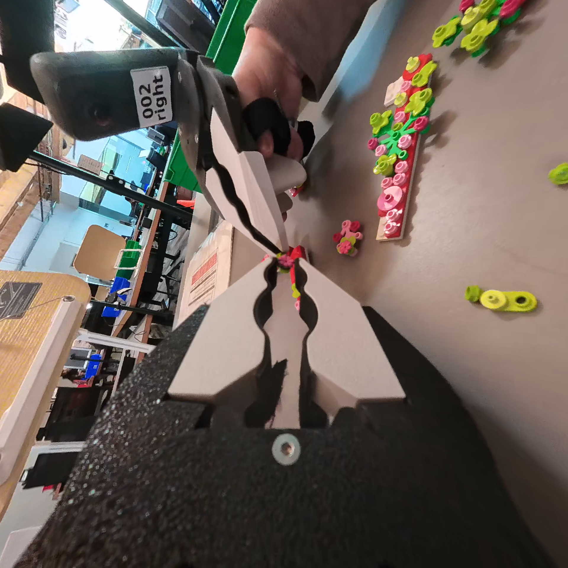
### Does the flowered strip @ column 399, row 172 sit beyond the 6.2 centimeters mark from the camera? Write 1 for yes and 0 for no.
1

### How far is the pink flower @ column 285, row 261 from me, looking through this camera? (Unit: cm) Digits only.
15.3

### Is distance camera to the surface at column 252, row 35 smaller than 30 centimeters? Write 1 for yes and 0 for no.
1

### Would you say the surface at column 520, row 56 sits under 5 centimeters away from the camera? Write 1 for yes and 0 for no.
0

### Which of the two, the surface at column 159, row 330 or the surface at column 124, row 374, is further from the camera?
surface at column 159, row 330

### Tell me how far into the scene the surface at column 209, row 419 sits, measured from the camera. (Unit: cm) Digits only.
6.1

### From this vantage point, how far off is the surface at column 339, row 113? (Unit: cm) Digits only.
23.4

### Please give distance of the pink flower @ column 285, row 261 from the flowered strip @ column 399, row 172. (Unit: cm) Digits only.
8.9

